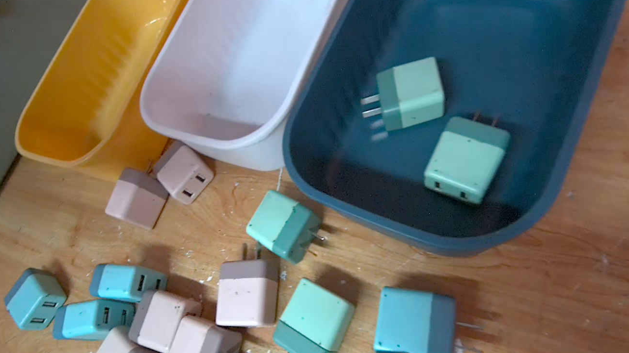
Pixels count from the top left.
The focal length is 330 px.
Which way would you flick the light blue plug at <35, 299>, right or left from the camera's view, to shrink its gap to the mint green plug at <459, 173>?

right

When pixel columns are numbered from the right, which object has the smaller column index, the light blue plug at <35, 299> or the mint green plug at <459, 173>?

the mint green plug

